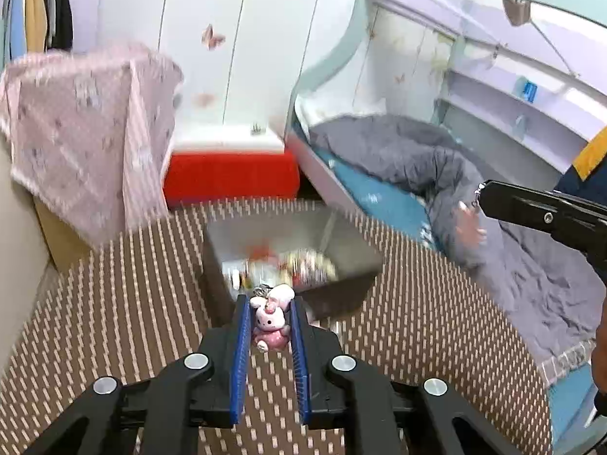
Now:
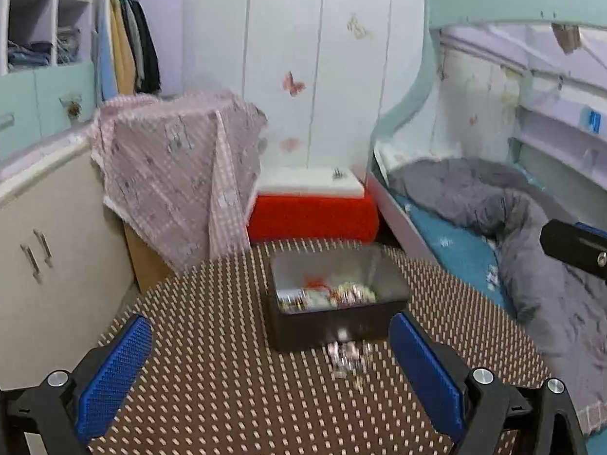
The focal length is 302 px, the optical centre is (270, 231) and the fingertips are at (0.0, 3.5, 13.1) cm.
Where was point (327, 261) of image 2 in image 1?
[267, 226]
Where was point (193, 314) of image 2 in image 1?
[119, 294]
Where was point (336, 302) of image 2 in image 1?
[288, 275]
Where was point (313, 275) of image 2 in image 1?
[256, 244]
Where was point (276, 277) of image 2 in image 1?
[217, 249]
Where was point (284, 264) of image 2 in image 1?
[219, 233]
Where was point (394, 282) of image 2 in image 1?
[359, 251]
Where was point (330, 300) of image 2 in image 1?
[281, 273]
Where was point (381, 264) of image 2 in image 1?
[337, 230]
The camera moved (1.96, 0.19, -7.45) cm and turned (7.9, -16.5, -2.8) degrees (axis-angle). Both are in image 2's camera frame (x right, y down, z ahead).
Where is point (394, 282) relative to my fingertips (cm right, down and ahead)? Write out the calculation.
Match in image 1: (359, 251)
Lens distortion: too large to triangulate
Estimated depth ≈ 31.1 cm
Right of the camera ≈ 13.8 cm
Down from the camera ≈ 5.6 cm
Offset = (right, down, depth) - fingertips = (13.8, 5.6, 31.1) - (0.0, 3.5, 13.1) = (13.8, 2.1, 18.0) cm
If I closed now, would that point be between the fingertips? no
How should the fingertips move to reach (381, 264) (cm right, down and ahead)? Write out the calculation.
Match in image 1: (337, 230)
Lens distortion: too large to triangulate
Estimated depth ≈ 34.5 cm
Right of the camera ≈ 13.5 cm
Down from the camera ≈ 3.9 cm
Offset = (right, down, depth) - fingertips = (13.5, 3.9, 34.5) - (0.0, 3.5, 13.1) = (13.5, 0.4, 21.4) cm
If I closed now, would that point be between the fingertips? no
